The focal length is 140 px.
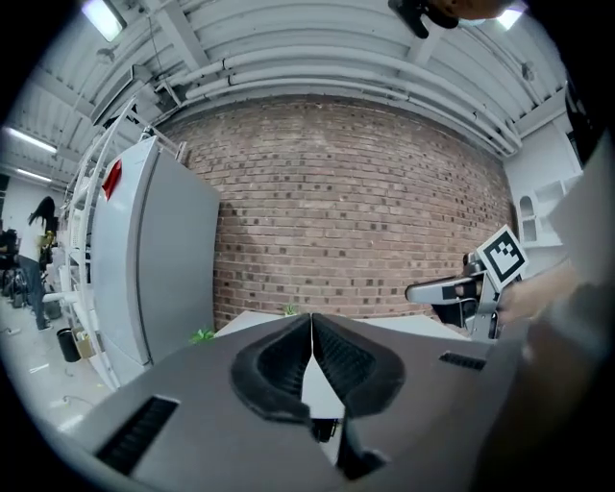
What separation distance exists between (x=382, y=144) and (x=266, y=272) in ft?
4.022

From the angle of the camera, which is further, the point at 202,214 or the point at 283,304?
the point at 283,304

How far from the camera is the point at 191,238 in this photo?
1.963ft

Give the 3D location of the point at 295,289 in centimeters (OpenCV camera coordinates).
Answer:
(-7.4, 26.7, 84.2)

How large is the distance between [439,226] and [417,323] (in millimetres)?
702

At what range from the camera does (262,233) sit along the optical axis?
862 mm

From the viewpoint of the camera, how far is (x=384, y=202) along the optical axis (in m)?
0.858

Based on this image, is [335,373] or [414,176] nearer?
[335,373]

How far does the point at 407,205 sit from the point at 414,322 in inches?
30.04

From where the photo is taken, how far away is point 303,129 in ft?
2.945

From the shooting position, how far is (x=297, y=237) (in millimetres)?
857

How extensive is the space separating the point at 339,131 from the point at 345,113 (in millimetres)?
221

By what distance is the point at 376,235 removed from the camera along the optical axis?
0.849m

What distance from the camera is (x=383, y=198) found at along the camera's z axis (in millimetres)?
860

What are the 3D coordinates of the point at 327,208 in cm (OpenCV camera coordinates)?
(11.8, -22.8, 86.3)

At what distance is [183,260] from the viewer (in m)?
0.543

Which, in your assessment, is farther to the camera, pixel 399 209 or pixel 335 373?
pixel 399 209

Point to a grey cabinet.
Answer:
(155, 258)
